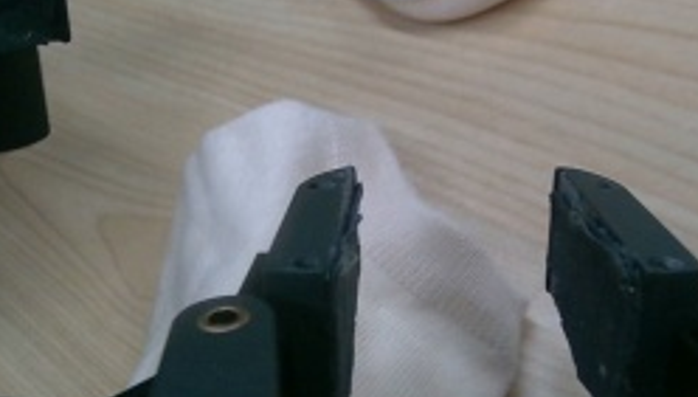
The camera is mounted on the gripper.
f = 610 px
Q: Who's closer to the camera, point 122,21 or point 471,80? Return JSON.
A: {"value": "point 471,80"}
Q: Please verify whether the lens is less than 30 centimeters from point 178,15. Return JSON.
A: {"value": true}
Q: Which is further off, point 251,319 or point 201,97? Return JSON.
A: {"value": "point 201,97"}
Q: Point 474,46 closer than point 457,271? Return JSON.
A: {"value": false}
